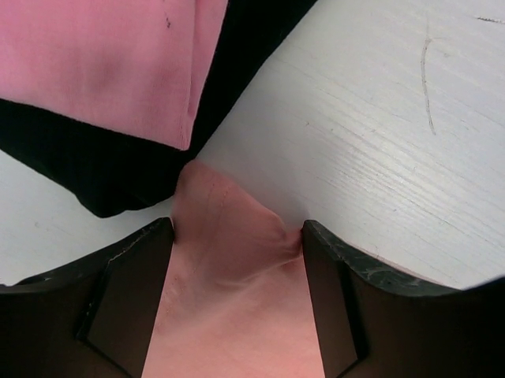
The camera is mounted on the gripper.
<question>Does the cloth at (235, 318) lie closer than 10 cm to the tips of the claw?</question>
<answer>yes</answer>
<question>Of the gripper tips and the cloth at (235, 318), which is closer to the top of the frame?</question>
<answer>the gripper tips</answer>
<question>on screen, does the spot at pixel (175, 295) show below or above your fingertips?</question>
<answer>below</answer>
